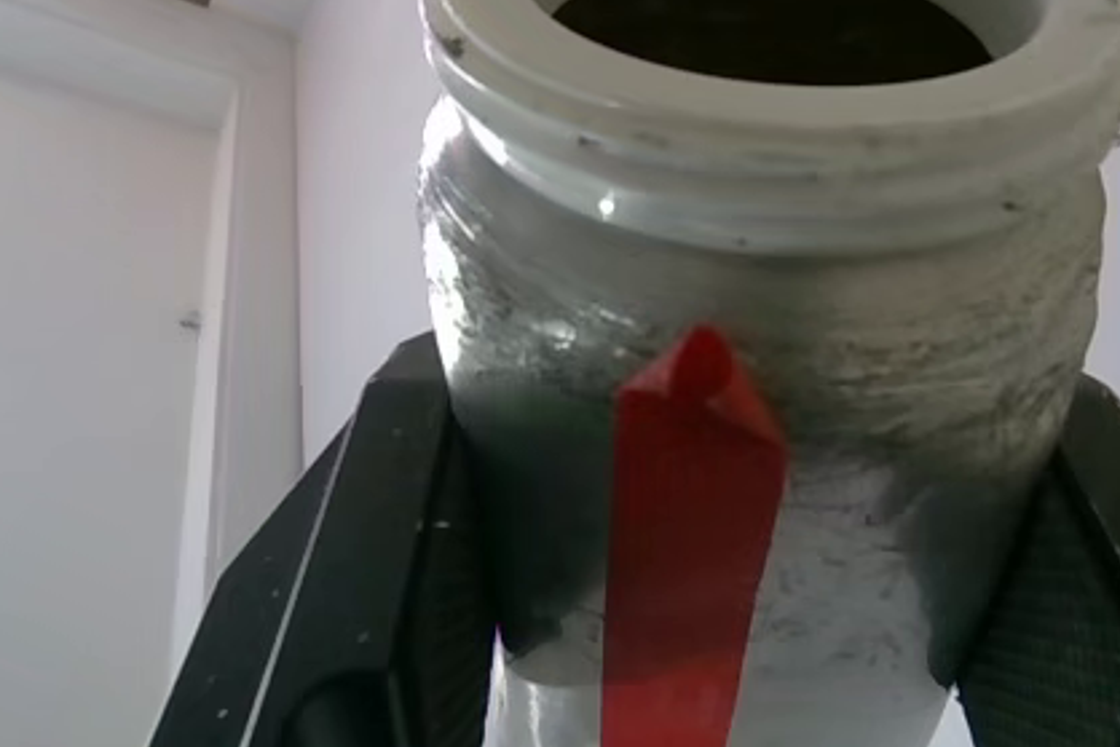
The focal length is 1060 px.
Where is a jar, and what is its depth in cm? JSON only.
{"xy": [888, 242], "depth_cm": 5.6}
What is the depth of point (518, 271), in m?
0.061
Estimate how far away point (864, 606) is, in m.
0.070
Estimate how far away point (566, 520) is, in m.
0.068
